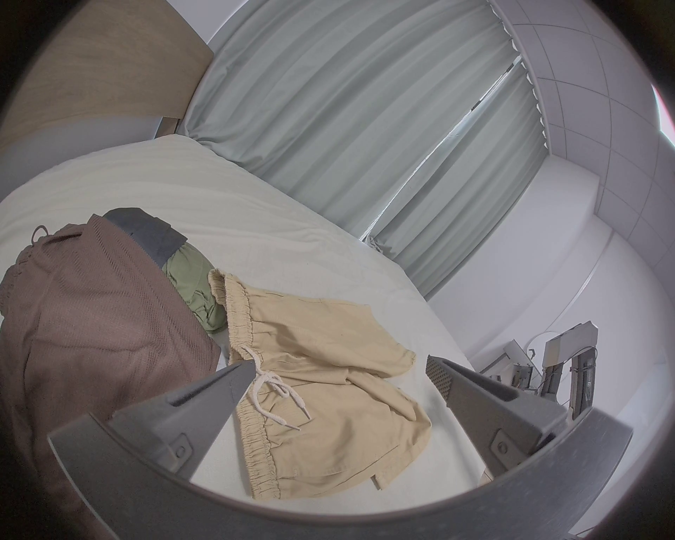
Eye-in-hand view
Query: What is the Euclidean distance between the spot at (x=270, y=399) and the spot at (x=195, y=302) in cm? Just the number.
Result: 15.9
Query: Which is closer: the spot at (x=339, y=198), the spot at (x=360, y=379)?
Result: spot at (x=360, y=379)
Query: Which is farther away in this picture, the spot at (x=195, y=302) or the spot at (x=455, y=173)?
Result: spot at (x=455, y=173)
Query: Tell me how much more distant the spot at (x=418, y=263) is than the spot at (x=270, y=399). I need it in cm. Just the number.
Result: 157.7
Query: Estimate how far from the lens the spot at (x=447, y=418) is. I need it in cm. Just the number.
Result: 37.0
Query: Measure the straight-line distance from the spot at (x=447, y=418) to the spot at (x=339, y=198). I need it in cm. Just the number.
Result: 125.9
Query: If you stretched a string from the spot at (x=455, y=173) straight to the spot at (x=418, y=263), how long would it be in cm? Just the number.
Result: 91.9
